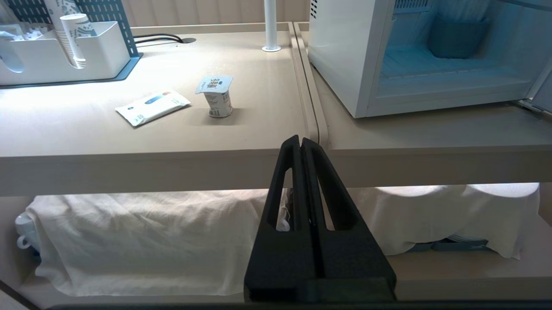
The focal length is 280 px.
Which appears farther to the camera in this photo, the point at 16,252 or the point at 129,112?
the point at 16,252

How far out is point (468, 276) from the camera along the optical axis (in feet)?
2.64

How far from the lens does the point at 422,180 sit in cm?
52.0

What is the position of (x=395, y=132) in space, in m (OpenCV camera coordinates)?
(0.212, -0.047, 0.493)

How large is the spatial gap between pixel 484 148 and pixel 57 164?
72.6cm

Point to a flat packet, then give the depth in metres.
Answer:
[152, 107], 0.567 metres

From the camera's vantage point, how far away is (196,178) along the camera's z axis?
0.50 meters

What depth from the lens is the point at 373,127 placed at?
50.5cm

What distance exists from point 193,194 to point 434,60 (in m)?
0.68

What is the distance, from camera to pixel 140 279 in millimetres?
805

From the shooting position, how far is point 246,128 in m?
0.51

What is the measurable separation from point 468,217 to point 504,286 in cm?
29.8

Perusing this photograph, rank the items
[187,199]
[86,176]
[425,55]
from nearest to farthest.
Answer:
[86,176], [425,55], [187,199]

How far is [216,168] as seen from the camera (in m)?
0.49

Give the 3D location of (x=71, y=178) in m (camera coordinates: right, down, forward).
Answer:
(-0.365, 0.035, 0.498)

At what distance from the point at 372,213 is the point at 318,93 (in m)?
0.38

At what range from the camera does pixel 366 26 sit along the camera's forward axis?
16.28 inches

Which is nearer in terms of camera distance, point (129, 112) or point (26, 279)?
point (129, 112)
